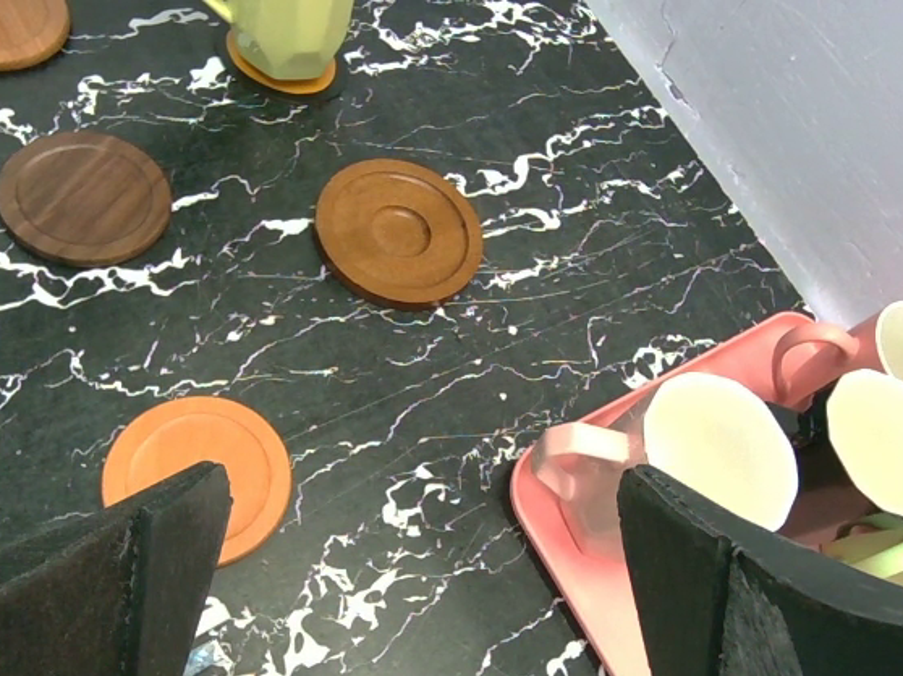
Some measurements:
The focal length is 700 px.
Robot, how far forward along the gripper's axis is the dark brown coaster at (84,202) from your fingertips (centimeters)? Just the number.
25.4
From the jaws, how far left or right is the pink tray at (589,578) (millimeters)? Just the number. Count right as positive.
+85
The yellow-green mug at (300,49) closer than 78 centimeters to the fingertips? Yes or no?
yes
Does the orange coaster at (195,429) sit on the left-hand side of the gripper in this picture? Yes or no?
yes
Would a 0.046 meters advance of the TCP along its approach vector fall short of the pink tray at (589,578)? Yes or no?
yes
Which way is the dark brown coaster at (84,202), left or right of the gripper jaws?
left
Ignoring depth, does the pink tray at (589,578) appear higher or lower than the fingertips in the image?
lower
